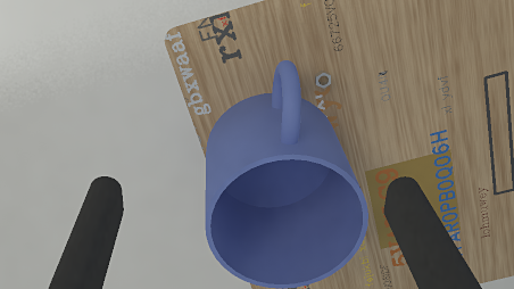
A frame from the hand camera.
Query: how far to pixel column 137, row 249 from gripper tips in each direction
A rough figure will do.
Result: 75mm to the left / 174mm down / 193mm forward.
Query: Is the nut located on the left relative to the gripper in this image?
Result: No.
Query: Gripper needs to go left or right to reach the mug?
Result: Right.
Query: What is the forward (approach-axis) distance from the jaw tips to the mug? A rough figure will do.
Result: Approx. 190mm.
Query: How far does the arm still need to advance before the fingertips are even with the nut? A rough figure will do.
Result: Approx. 192mm.
